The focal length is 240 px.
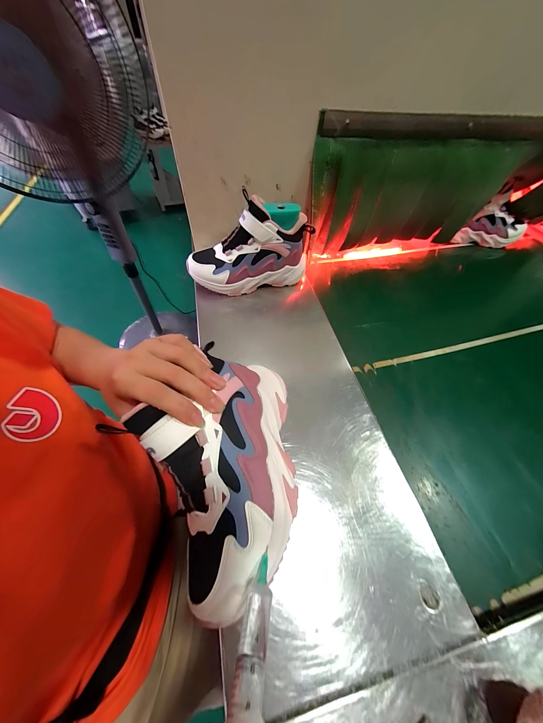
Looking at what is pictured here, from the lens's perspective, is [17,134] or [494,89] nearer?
[494,89]

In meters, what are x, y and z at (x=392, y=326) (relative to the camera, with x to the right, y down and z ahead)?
(0.364, -0.105, 0.726)

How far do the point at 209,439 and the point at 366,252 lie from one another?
835 millimetres

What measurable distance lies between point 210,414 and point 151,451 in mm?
55

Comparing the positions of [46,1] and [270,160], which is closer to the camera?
[270,160]

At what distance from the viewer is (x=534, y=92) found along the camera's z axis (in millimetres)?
417

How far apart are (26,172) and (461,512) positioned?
3.619ft

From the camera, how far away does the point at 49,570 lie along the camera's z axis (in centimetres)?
17.5

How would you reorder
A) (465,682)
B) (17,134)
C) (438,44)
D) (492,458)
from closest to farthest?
1. (465,682)
2. (438,44)
3. (492,458)
4. (17,134)

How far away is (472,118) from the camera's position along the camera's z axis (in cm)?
40.8

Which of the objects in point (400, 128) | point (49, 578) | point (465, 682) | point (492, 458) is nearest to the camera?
point (49, 578)

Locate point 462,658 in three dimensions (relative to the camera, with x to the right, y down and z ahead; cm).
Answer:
(17.0, 26.5, 21.4)

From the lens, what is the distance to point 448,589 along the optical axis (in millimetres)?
242

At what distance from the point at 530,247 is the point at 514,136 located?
0.473 m

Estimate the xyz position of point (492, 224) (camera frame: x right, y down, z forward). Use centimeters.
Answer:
(59.2, -36.7, 64.5)

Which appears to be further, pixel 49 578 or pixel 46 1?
pixel 46 1

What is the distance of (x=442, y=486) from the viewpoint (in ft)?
1.087

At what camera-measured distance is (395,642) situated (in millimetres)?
218

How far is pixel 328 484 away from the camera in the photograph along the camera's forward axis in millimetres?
286

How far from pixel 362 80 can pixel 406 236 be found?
0.364m

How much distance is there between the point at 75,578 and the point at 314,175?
1.970ft

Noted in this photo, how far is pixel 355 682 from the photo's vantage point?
20.4 centimetres

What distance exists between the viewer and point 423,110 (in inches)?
15.37
